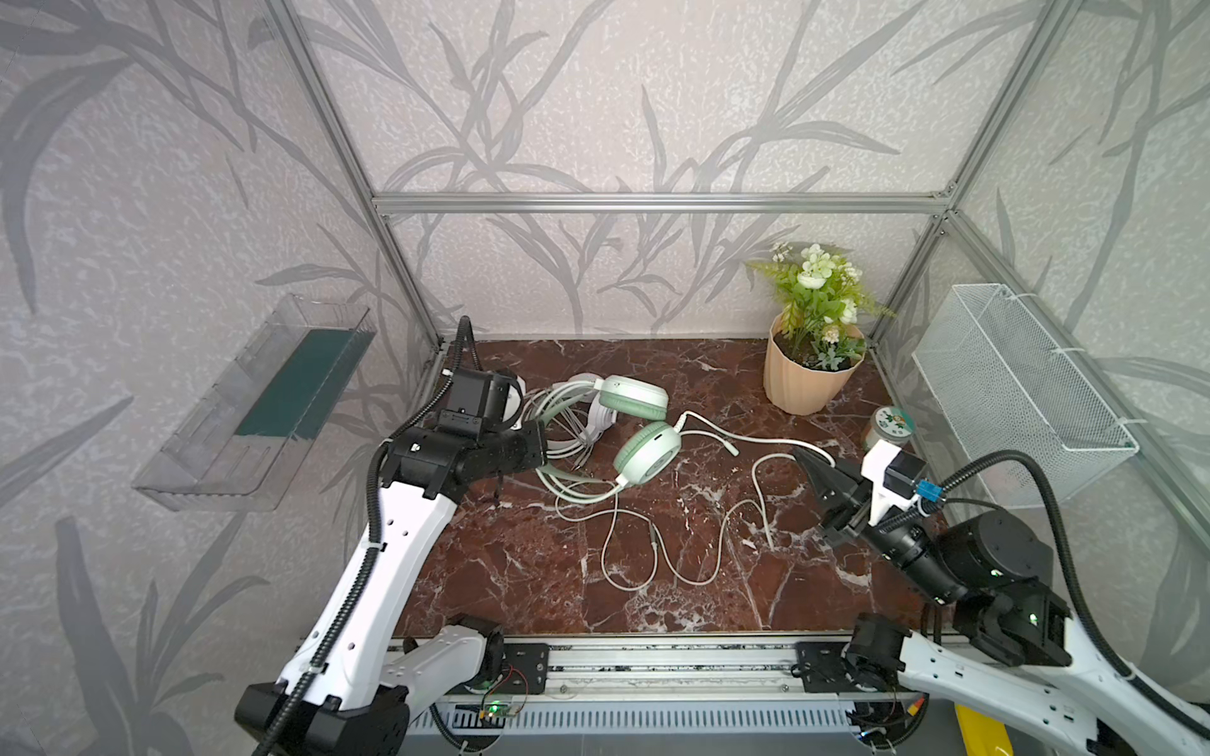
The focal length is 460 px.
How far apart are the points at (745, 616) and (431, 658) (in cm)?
51.4
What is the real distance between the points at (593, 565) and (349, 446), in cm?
53.8
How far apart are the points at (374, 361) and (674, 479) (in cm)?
69.9
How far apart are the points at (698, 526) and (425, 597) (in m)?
0.516
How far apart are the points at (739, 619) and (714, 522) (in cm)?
17.7
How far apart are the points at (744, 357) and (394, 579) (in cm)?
96.1
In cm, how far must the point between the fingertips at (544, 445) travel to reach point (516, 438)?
11.7
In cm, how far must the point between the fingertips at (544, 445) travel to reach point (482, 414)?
20.9
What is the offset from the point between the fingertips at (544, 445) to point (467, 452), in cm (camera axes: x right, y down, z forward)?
-3.0, -2.9, -25.1
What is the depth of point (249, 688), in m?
0.368
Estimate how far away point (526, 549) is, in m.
0.883
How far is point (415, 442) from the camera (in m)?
0.469
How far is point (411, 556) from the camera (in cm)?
42.4
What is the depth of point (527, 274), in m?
1.126
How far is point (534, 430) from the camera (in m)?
0.630
